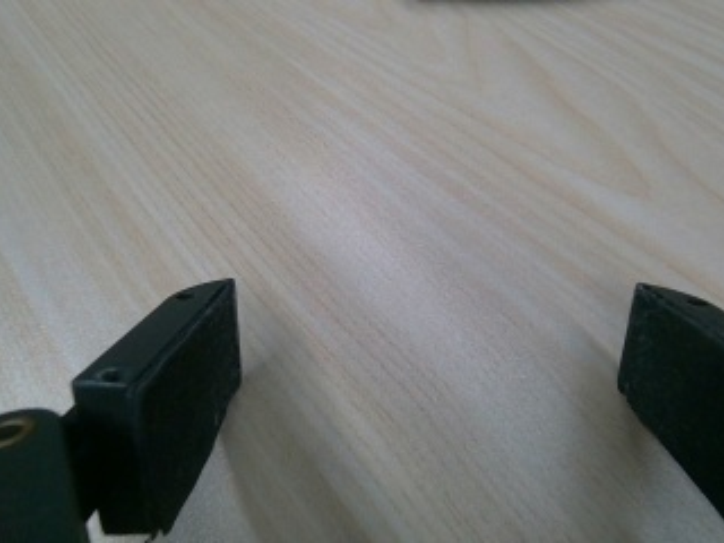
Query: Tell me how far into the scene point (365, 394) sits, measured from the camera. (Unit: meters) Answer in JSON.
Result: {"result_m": 0.103}
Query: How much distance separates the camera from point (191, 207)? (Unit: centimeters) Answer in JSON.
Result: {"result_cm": 12.8}
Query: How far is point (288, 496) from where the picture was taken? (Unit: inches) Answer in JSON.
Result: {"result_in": 3.7}
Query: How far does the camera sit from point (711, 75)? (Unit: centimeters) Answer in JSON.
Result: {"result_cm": 14.5}
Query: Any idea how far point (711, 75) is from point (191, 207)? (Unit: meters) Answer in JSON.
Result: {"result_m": 0.158}
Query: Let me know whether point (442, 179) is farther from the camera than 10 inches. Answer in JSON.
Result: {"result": false}
